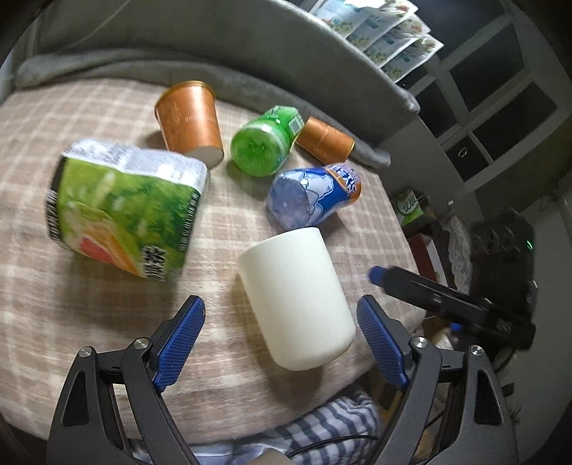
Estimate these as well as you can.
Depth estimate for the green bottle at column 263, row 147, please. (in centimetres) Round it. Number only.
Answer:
22
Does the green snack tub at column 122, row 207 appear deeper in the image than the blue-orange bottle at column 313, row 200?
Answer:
No.
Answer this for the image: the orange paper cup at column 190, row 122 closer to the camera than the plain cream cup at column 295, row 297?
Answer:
No.
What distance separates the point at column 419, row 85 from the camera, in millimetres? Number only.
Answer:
975
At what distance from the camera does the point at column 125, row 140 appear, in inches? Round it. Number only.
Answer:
7
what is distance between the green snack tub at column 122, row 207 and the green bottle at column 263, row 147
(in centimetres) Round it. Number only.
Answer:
17
